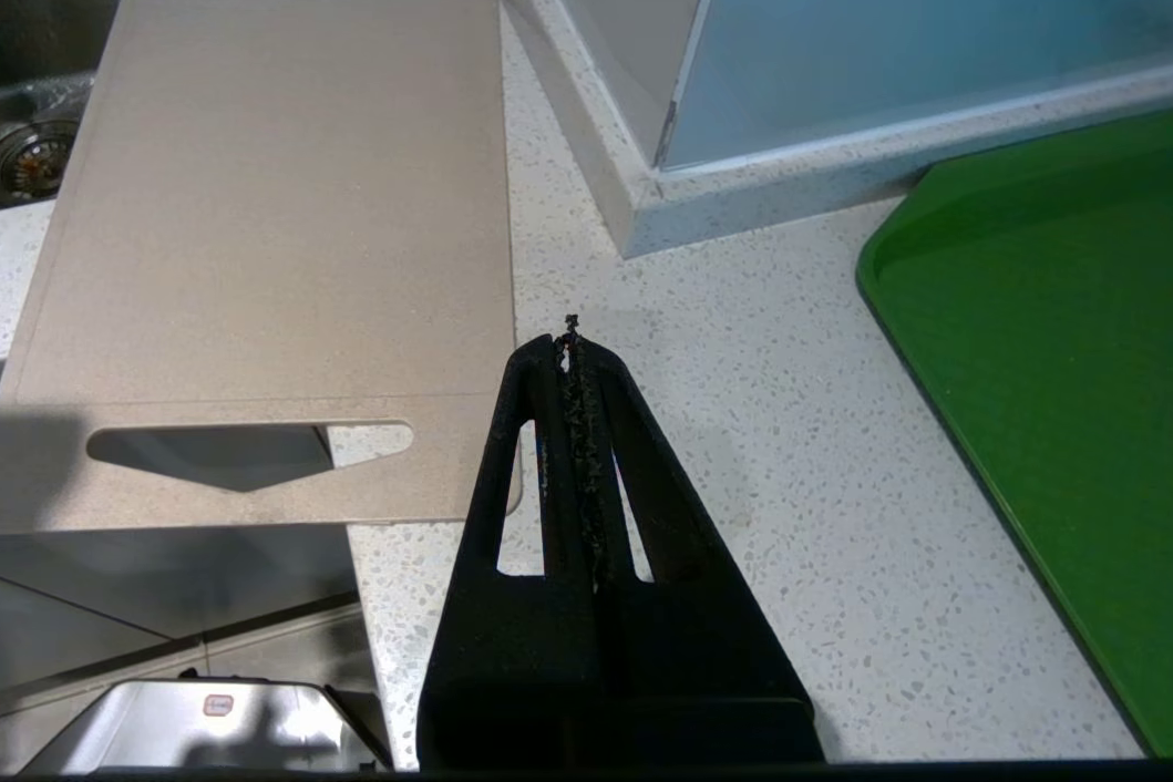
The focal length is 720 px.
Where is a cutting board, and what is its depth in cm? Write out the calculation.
Pixel: (274, 281)
Edges: (39, 259), (510, 259)
Apparent size = 510 - 39 = 471 px
Real size ≈ 24.6 cm
Distance = focal length · real size / apparent size = 720 · 24.6 / 471 = 37.6 cm
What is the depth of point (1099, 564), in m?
0.307
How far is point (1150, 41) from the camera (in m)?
0.373
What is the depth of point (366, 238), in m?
0.383
